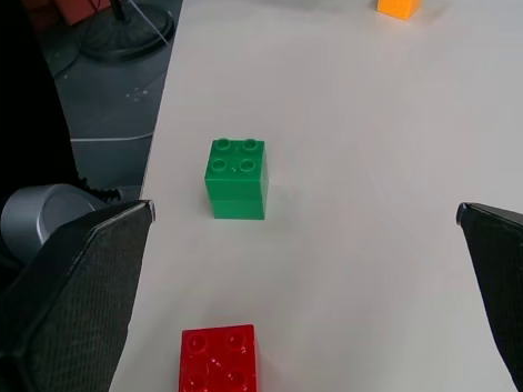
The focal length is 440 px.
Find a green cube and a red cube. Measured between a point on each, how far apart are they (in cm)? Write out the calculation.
Green cube: pixel (237, 171), depth ~ 23.7 cm
Red cube: pixel (220, 385), depth ~ 17.0 cm
Difference across the image ~ 8.6 cm
Depth difference = 23.7 - 17.0 = 6.7 cm
Distance = sqrt(difference across the image**2 + depth difference**2) = sqrt(8.6**2 + 6.7**2) = 10.9 cm
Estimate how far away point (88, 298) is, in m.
0.067
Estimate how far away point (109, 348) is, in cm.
7.5
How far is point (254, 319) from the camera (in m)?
0.221
